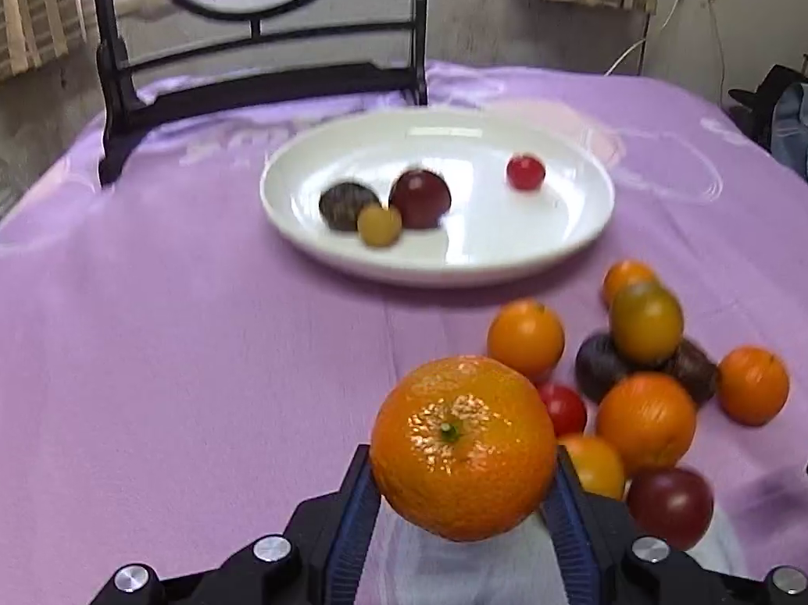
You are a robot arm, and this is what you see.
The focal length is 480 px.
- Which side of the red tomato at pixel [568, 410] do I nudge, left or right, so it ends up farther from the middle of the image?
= left
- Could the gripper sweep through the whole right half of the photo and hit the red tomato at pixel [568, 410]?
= yes
